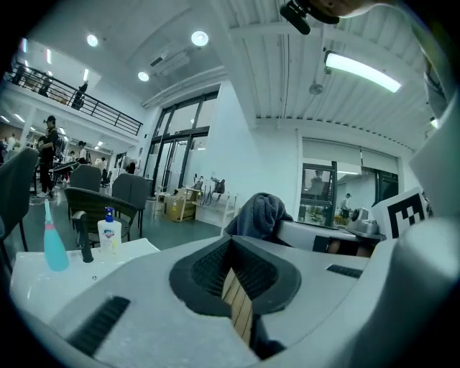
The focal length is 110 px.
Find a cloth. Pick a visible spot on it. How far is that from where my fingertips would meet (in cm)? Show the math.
Where the fingertips would meet: pixel (236, 230), depth ≈ 11.0 cm
Cloth: pixel (262, 213), depth ≈ 12.6 cm
Forward = object depth − fingertip depth = 12.6 − 11.0 = 1.6 cm
Right of the fingertips ≈ 3.3 cm
Down from the fingertips ≈ -1.4 cm
Total distance = √(forward² + right² + down²) = √(1.6² + 3.3² + (-1.4)²) = 3.9 cm
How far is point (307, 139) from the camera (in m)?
2.175
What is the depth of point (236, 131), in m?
2.727
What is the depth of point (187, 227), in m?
1.917
